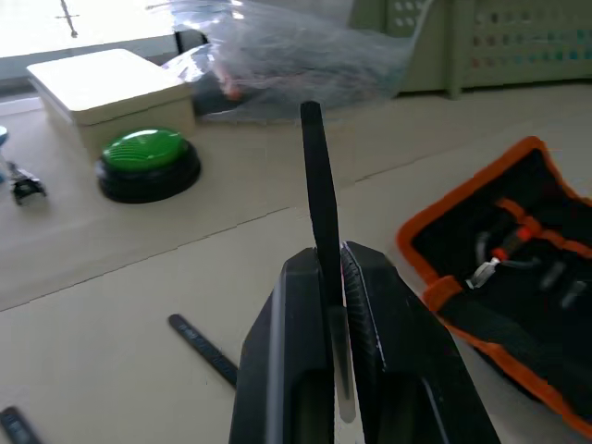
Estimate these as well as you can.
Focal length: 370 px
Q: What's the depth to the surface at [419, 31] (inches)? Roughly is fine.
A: 14 in
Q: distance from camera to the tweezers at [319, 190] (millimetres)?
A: 91 mm
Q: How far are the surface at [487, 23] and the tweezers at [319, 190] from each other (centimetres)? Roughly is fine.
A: 35 cm
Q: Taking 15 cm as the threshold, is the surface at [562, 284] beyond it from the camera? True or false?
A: True
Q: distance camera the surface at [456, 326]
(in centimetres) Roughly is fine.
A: 17 cm
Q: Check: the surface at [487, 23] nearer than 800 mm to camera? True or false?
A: True
